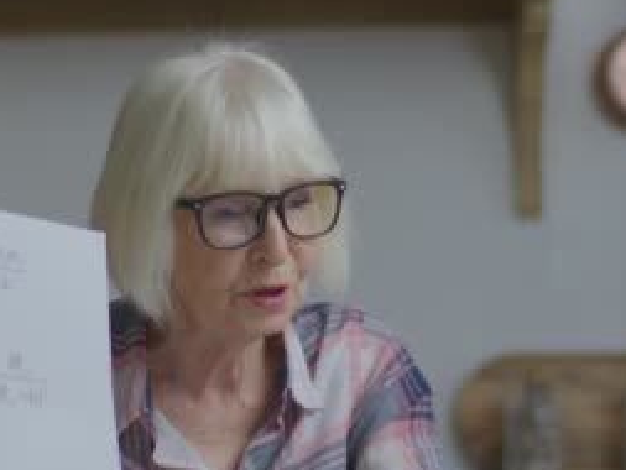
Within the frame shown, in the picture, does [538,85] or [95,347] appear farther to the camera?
[538,85]

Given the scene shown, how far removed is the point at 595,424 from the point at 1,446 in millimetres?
2261

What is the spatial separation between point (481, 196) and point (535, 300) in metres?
0.19

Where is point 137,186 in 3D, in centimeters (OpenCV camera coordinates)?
(-15, -4, 173)

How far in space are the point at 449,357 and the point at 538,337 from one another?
148 millimetres

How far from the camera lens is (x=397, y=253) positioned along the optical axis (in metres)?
3.41

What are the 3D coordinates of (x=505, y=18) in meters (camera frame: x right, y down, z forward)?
(0.31, -0.35, 3.40)

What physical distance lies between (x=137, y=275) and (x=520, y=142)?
1.72 metres

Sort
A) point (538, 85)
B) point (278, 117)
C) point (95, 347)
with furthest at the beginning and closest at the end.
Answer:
point (538, 85), point (278, 117), point (95, 347)

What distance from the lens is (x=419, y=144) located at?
3.41 meters

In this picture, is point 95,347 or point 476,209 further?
point 476,209

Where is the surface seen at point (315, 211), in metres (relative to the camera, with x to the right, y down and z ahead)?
(0.00, -0.02, 1.72)

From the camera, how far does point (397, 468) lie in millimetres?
1778

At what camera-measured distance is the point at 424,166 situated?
341 cm

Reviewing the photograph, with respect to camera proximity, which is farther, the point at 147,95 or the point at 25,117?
the point at 25,117

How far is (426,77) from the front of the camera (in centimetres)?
341

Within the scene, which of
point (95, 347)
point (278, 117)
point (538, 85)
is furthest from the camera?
point (538, 85)

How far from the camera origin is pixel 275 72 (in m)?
1.77

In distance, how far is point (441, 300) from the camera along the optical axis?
134 inches

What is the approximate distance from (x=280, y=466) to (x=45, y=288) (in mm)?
528

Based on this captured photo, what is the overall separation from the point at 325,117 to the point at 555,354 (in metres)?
0.54

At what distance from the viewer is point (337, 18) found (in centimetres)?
342

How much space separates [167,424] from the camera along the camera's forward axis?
68.6 inches
